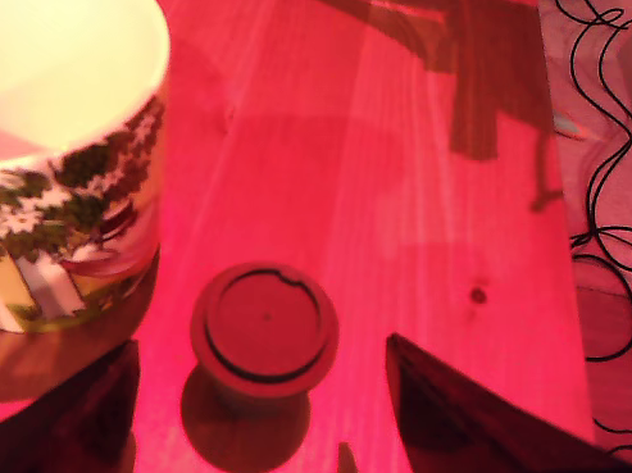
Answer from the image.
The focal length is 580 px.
<question>Can I get the width of the round coffee capsule at (266, 324) (m)? Return JSON.</question>
<answer>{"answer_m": 0.035}</answer>
<question>What is the distance between the camera and the round coffee capsule at (266, 324) (m)? Return JSON.</question>
<answer>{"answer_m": 0.139}</answer>
